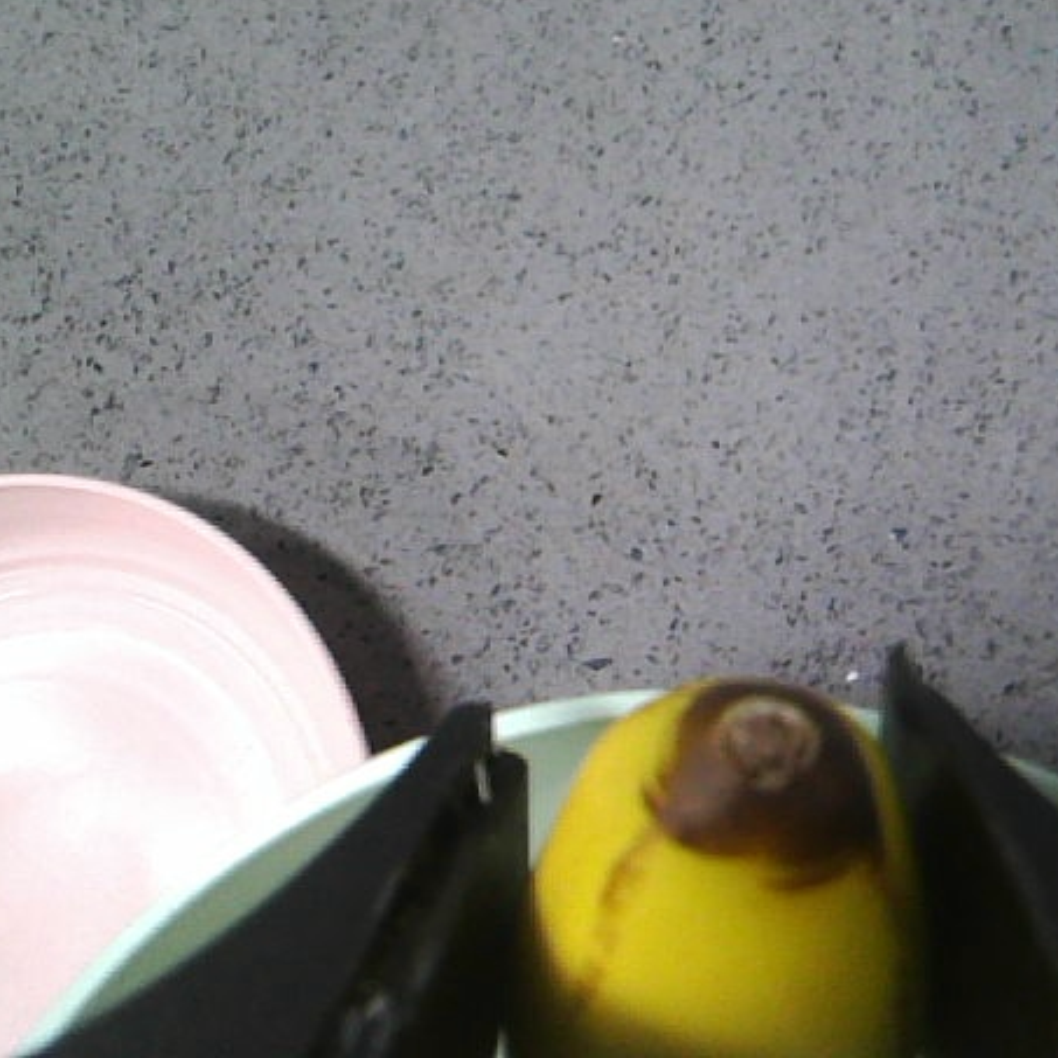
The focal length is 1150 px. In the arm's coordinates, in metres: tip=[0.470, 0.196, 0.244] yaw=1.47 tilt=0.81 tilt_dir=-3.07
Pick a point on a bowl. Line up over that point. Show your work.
Bowl: at (113, 977)
Spot straight below the gripper: (704, 786)
Offset right in the image: about -0.079 m
Offset up in the image: about -0.016 m
Image right, in the arm's axes = (cos(yaw), sin(yaw)) = (cos(1.47), sin(1.47)) = (0.101, 0.995)
Image up, in the arm's axes = (-sin(yaw), cos(yaw)) = (-0.995, 0.101)
Move = offset right * image right + offset up * image up = -0.079 * (0.101, 0.995) + (-0.016) * (-0.995, 0.101) = (0.008, -0.080) m
Goal = tip + move = (0.470, 0.196) + (0.008, -0.080) = (0.478, 0.116) m
Length of the move = sqrt(0.008^2 + (-0.080)^2) = 0.080 m
Lined up before moving (within 0.02 m)? 0.080 >= 0.02, so no
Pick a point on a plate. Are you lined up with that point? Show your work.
Plate: at (138, 697)
Spot straight below the gripper: (704, 786)
Offset right in the image: about -0.145 m
Offset up in the image: about 0.044 m
Image right, in the arm's axes = (cos(yaw), sin(yaw)) = (cos(1.47), sin(1.47)) = (0.101, 0.995)
Image up, in the arm's axes = (-sin(yaw), cos(yaw)) = (-0.995, 0.101)
Move = offset right * image right + offset up * image up = -0.145 * (0.101, 0.995) + 0.044 * (-0.995, 0.101) = (-0.058, -0.140) m
Goal = tip + move = (0.470, 0.196) + (-0.058, -0.140) = (0.412, 0.056) m
Length of the move = sqrt((-0.058)^2 + (-0.140)^2) = 0.152 m
Lined up (within 0.02 m)? 0.152 >= 0.02, so no
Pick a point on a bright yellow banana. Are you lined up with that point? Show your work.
Bright yellow banana: at (725, 881)
Spot straight below the gripper: (704, 786)
Offset right in the image: about 0.006 m
Offset up in the image: about -0.012 m
Image right, in the arm's axes = (cos(yaw), sin(yaw)) = (cos(1.47), sin(1.47)) = (0.101, 0.995)
Image up, in the arm's axes = (-sin(yaw), cos(yaw)) = (-0.995, 0.101)
Move = offset right * image right + offset up * image up = 0.006 * (0.101, 0.995) + (-0.012) * (-0.995, 0.101) = (0.013, 0.005) m
Goal = tip + move = (0.470, 0.196) + (0.013, 0.005) = (0.483, 0.201) m
Length of the move = sqrt(0.013^2 + 0.005^2) = 0.014 m
Lined up (within 0.02 m)? 0.014 < 0.02, so yes
